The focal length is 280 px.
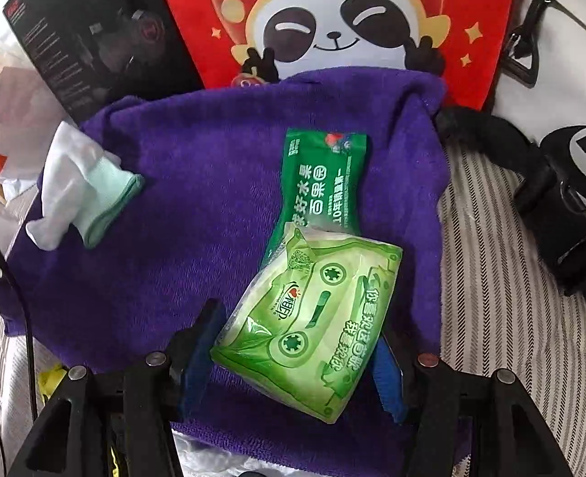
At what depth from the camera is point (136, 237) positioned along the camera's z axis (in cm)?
17.6

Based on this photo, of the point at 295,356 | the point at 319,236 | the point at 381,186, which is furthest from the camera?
the point at 381,186

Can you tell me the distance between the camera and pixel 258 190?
0.173 metres

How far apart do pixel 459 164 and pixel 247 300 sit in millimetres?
165

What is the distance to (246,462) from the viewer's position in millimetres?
89

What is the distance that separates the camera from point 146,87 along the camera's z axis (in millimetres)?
209

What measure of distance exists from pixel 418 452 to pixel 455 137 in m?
0.192

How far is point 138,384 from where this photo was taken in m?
0.062

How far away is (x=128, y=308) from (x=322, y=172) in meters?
0.150

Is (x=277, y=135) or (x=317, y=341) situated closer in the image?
(x=317, y=341)

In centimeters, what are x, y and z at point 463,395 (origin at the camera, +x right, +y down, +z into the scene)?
(5.2, 4.8, 6.3)

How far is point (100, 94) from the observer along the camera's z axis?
0.215 meters

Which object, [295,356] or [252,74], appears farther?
[252,74]

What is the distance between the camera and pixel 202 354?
0.088 m

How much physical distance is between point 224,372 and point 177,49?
0.757 feet

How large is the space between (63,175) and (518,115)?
358 millimetres

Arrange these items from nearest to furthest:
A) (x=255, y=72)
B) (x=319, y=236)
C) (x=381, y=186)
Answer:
(x=319, y=236) < (x=381, y=186) < (x=255, y=72)

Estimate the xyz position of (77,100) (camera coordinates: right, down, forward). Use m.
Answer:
(-0.250, -0.157, 0.221)

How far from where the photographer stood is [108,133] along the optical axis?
0.719 ft

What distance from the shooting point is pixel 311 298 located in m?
0.101

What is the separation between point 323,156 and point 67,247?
0.739ft

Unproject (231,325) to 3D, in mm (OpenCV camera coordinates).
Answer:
(-24, 34, 106)

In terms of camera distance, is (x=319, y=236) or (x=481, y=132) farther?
(x=481, y=132)
